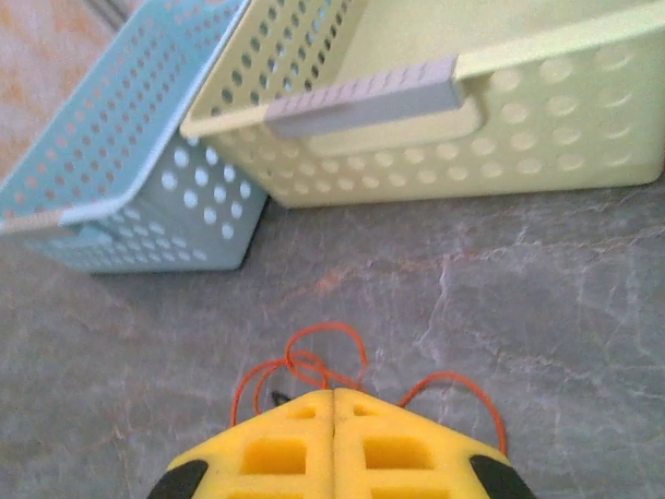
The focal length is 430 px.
What's the camera depth reading for the surface at (138,130)? Give it in m. Reply in plain English.
=> From the viewpoint of this photo, the surface at (138,130) is 0.414 m away.
Let me know the depth of the surface at (211,391). Give it in m. Reply in plain English.
=> Looking through the camera, the surface at (211,391) is about 0.223 m away.
Where along the depth axis is the surface at (135,143), counting from the camera? Give it in m. Reply in plain English.
=> From the lens, the surface at (135,143) is about 0.411 m away.
Give an estimate of the distance between the surface at (135,143) and the surface at (127,105). Give it in m. Reply in plain English.
=> The straight-line distance between the surface at (135,143) and the surface at (127,105) is 0.037 m.
Which is farther from the spot the photo was taken from, the surface at (650,285) or the surface at (446,280)? Reply in plain English.
=> Between the surface at (650,285) and the surface at (446,280), the greater distance from the camera belongs to the surface at (446,280).
what's the real distance the surface at (446,280) to the surface at (519,290)
Give it in m. Reply in plain English.
=> The distance of the surface at (446,280) from the surface at (519,290) is about 0.031 m.
depth of the surface at (519,290)
Give it in m. Reply in plain English.
=> The surface at (519,290) has a depth from the camera of 0.169 m.
